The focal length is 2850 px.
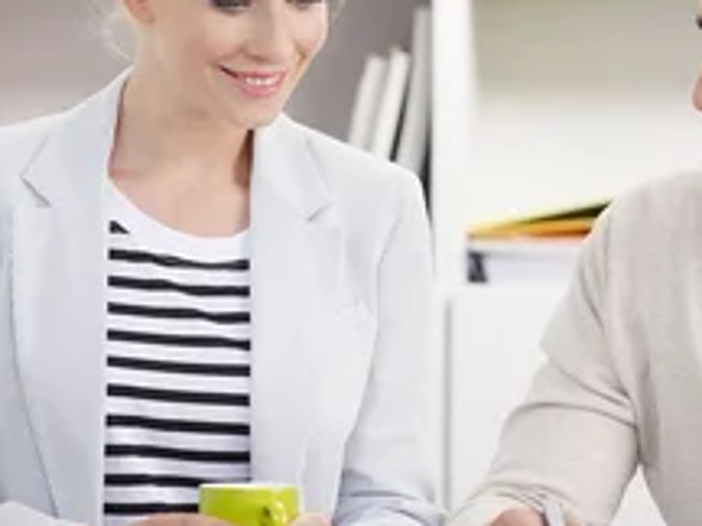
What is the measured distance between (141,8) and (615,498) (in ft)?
1.93

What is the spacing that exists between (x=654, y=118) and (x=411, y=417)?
1.73m

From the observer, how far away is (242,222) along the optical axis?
245 cm

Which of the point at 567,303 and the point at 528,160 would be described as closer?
the point at 567,303

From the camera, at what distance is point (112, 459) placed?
7.81 feet

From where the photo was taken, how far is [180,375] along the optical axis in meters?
2.40

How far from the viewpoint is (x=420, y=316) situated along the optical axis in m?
2.49

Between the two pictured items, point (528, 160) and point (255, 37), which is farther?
point (528, 160)

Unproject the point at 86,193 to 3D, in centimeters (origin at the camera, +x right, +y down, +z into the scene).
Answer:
(-22, -6, 242)

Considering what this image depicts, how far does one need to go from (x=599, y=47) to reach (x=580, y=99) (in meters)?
0.08

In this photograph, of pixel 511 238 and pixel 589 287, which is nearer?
pixel 589 287

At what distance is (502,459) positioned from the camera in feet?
7.65

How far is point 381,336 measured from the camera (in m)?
2.47

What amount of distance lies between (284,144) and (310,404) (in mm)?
239

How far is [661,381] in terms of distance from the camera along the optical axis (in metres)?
2.35

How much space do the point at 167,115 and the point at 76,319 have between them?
7.8 inches

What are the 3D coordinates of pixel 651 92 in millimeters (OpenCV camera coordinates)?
(435, -247, 4111)

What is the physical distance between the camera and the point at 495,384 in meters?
3.85

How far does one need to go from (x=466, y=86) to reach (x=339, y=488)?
5.12 ft

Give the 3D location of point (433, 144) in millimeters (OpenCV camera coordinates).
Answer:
(113, -162, 3904)

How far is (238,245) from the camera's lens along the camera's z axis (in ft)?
7.98
